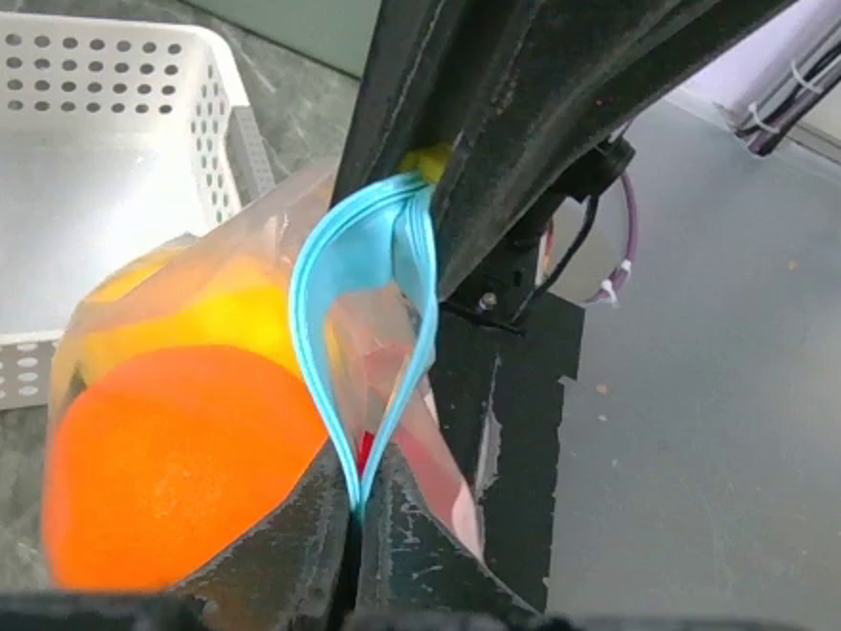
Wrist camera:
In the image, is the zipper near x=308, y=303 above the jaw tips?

Yes.

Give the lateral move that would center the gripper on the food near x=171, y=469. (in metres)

0.040 m to the left.

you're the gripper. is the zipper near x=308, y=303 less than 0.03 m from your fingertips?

no

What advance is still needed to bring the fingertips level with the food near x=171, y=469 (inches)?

That'd be 0.2 in.

